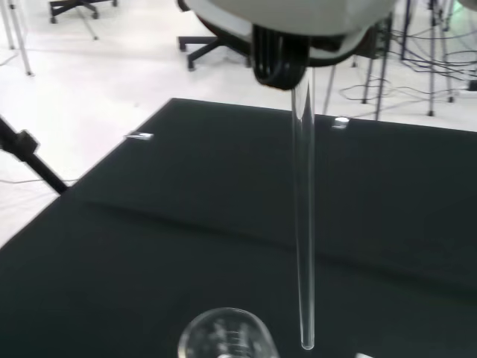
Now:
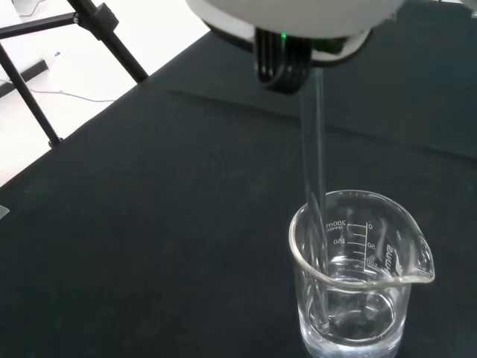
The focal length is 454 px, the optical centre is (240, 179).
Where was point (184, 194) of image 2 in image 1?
[101, 302]
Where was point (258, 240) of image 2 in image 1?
[164, 340]
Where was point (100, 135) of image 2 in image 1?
[24, 250]
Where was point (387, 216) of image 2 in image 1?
[248, 324]
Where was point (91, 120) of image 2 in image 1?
[15, 235]
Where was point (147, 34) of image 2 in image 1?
[65, 111]
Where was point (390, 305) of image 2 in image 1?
out of view
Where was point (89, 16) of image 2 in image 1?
[11, 143]
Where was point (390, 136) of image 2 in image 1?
[269, 238]
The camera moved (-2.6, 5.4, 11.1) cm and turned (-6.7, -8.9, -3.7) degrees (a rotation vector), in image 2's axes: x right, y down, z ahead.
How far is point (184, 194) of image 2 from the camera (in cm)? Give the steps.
Same point in image 1: (101, 302)
Lens distortion: small
With the camera's turn undone = (101, 302) rotated by (6.7, 8.9, 3.7) degrees = (172, 237)
Shift in y = 237 - 194 = 43 px
Pixels from centre = 237 - 179 = 58 px
Depth = (focal length × move down - pixels from centre × move ahead) / shift = (454 × 5.4 - 58 × 11.1) / 43 = (2451.6 - 643.8) / 43 = 1807.8 / 43 = 42.0 cm
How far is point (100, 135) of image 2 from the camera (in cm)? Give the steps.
Same point in image 1: (24, 250)
Lens distortion: small
With the camera's turn undone = (24, 250) rotated by (6.7, 8.9, 3.7) degrees = (105, 183)
Shift in y = 183 - 135 = 48 px
Pixels from centre = 183 - 179 = 4 px
Depth = (focal length × move down - pixels from centre × move ahead) / shift = (454 × 5.4 - 4 × 11.1) / 48 = (2451.6 - 44.4) / 48 = 2407.2 / 48 = 50.1 cm
